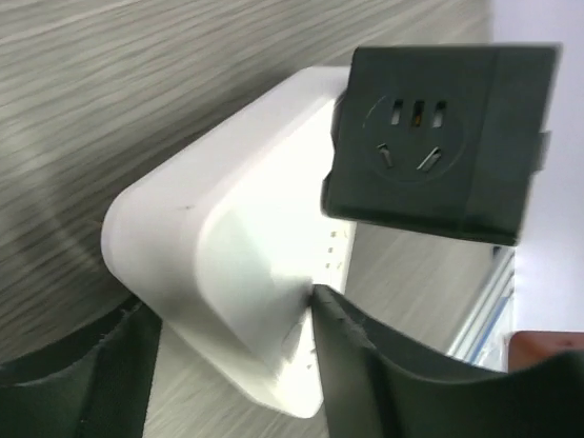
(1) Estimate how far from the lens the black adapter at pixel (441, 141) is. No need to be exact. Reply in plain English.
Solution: Measured from the camera, the black adapter at pixel (441, 141) is 0.12 metres away.
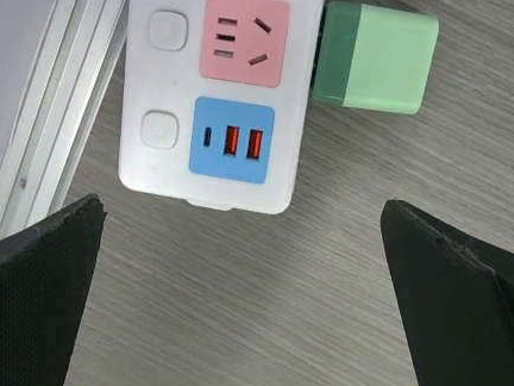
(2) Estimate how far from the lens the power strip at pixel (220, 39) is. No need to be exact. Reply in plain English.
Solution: Measured from the camera, the power strip at pixel (220, 39) is 0.19 metres away.
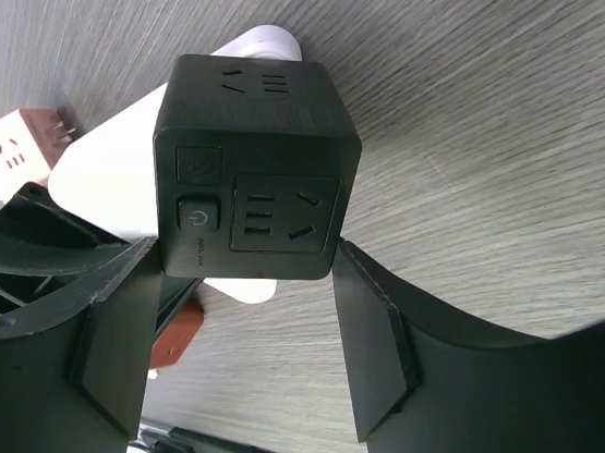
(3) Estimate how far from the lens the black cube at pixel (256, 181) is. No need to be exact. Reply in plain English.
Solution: Measured from the camera, the black cube at pixel (256, 181) is 0.12 metres away.
